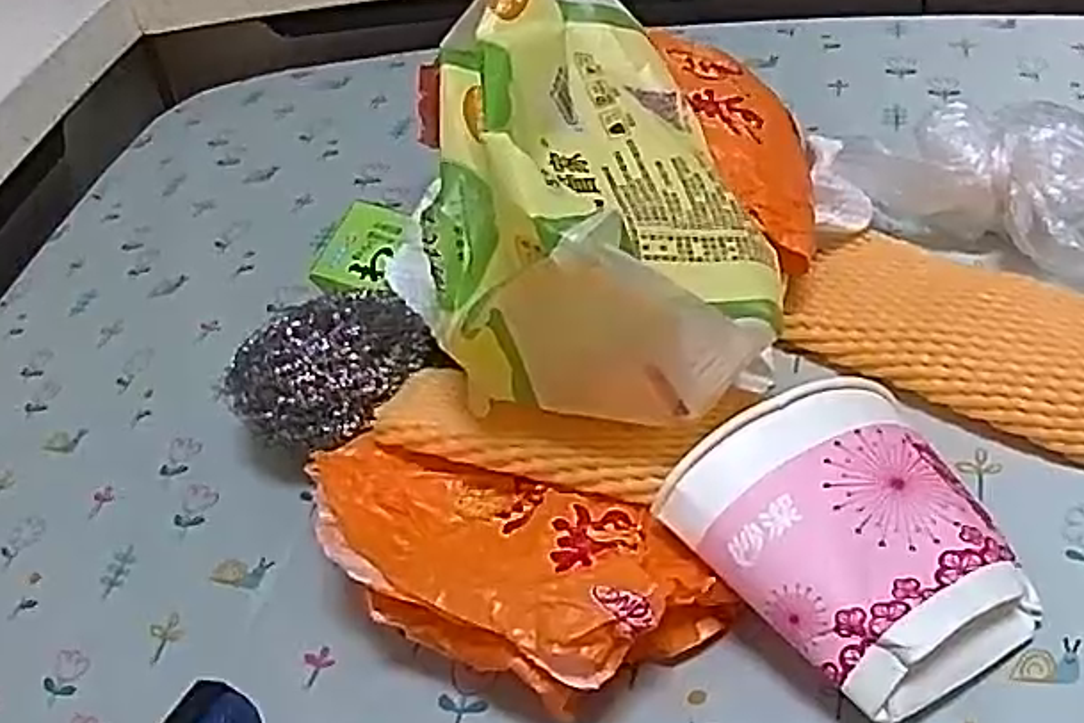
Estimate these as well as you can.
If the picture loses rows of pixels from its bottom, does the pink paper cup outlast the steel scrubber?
No
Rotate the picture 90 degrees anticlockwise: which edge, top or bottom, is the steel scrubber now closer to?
Bottom
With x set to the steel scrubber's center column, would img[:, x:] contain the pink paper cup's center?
Yes
